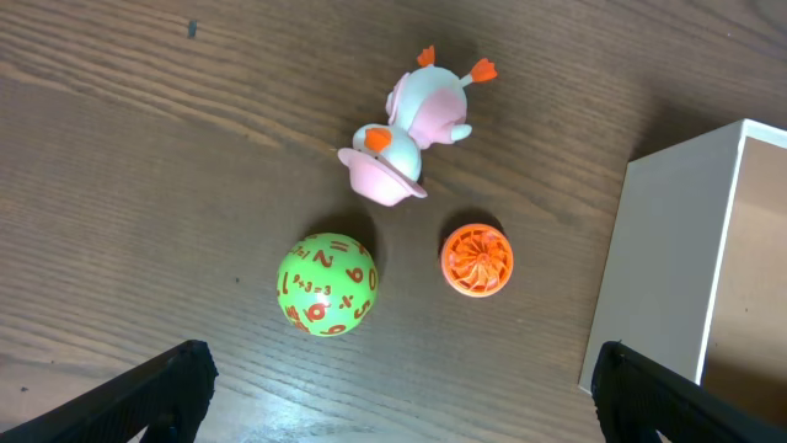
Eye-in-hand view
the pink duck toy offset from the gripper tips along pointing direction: 204 mm
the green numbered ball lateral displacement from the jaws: left by 40 mm
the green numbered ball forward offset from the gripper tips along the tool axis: 121 mm
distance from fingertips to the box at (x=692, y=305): 207 mm
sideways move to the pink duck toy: right by 21 mm
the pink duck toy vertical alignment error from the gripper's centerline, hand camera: up by 28 mm
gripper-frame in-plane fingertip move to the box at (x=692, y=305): right by 165 mm and down by 66 mm
